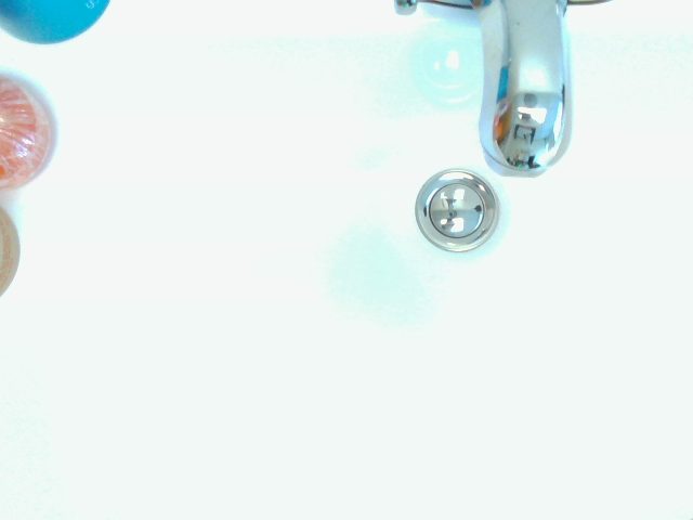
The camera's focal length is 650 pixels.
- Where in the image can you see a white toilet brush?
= Not in the image.
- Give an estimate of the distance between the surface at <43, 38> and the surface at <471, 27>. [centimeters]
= 33.4
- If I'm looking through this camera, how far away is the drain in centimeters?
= 49.8
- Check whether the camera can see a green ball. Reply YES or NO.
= NO.
